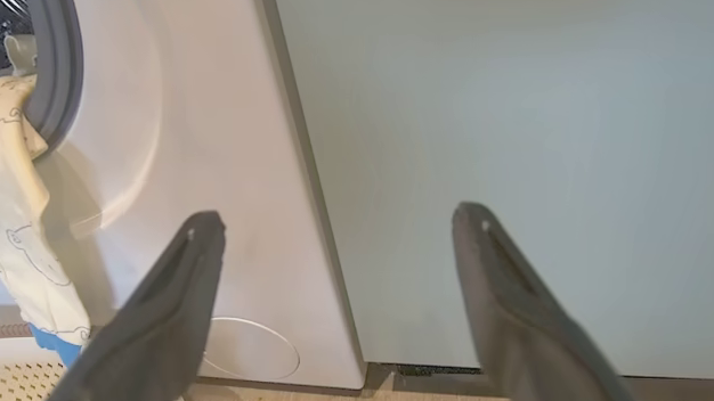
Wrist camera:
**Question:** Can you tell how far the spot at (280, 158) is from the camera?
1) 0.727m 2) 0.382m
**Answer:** 2)

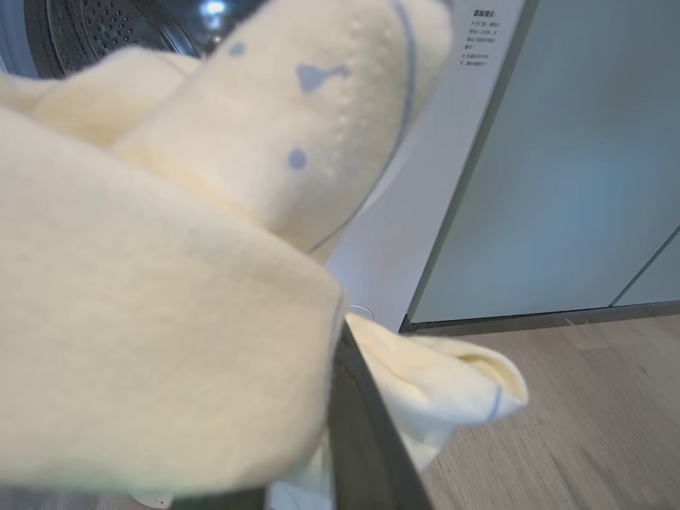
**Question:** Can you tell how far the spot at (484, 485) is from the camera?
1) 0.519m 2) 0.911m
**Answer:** 1)

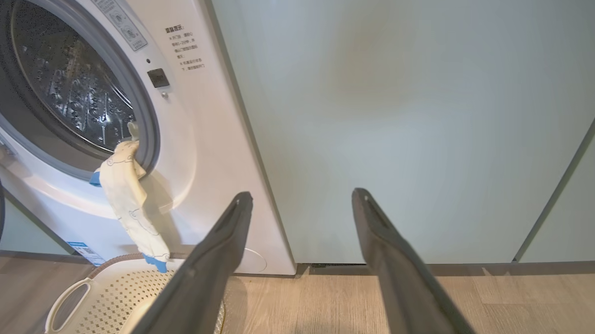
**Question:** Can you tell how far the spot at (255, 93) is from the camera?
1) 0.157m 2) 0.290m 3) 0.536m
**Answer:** 2)

